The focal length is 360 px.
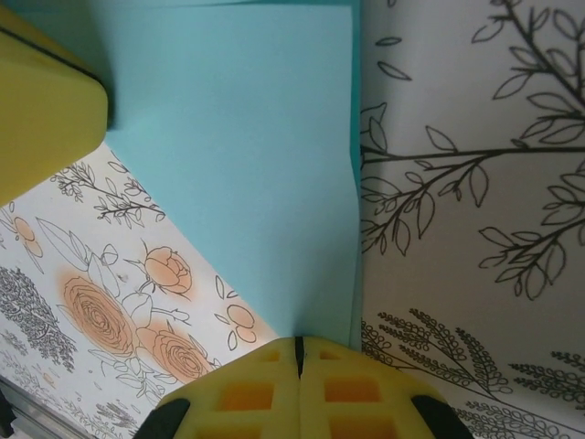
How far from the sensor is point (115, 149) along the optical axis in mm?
93

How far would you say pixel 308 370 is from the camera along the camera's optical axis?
7.2 cm

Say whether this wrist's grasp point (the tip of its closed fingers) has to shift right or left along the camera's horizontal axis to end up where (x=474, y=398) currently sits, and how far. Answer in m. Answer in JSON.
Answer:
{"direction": "right", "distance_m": 0.038}

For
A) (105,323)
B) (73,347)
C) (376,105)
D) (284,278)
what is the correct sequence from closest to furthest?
(376,105), (284,278), (105,323), (73,347)

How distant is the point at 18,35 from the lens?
0.073 m

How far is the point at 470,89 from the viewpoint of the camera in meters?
0.053

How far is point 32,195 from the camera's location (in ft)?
0.399

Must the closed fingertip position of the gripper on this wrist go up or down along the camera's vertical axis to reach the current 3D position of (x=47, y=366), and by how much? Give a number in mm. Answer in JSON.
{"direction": "down", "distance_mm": 45}

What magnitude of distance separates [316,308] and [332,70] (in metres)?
0.052

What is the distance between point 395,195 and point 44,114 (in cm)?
6.9

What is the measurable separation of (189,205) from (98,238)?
47 mm

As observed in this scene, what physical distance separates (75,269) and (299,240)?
99 millimetres

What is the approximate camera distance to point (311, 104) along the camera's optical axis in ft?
0.211

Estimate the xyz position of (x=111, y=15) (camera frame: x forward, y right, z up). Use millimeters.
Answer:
(75, -39, 43)

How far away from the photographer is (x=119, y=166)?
9.6 centimetres

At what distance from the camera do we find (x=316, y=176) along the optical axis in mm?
70

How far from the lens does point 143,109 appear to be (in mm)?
82

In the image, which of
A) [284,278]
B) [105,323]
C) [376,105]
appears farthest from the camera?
[105,323]

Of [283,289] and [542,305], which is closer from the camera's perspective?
[542,305]

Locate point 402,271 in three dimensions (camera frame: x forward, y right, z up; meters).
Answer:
(0.072, 0.022, -0.010)

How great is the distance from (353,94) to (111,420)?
207 mm

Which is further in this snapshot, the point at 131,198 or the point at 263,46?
the point at 131,198

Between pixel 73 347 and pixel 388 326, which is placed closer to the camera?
pixel 388 326

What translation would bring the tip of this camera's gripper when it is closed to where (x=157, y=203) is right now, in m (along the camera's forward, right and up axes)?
(0.002, -0.038, 0.040)

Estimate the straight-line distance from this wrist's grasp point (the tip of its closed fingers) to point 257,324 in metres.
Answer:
0.014

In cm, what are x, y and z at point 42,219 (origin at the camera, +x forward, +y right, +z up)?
(12.6, -9.0, 0.0)
